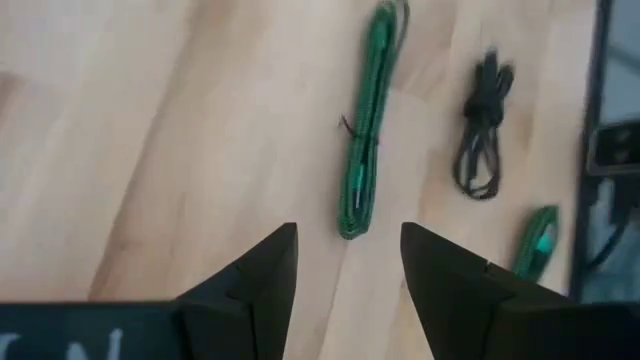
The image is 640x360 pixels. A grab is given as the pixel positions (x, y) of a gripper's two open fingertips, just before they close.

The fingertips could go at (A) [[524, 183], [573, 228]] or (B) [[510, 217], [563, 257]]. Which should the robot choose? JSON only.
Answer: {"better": "B", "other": "slips"}

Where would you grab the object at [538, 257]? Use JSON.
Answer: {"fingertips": [[516, 219], [556, 258]]}

